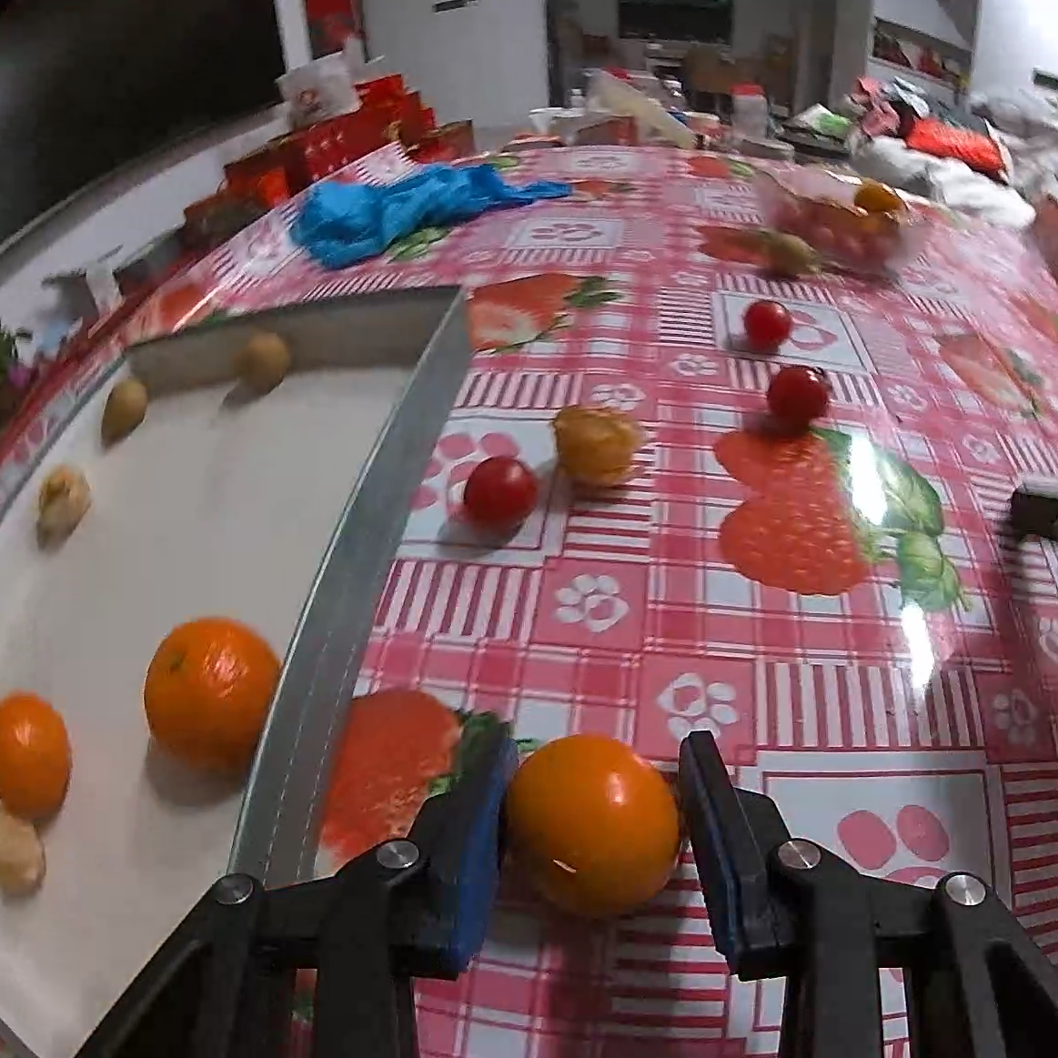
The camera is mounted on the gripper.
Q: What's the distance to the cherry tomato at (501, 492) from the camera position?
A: 0.155 m
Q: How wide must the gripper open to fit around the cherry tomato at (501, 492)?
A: 0.021 m
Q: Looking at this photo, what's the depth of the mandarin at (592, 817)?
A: 0.097 m
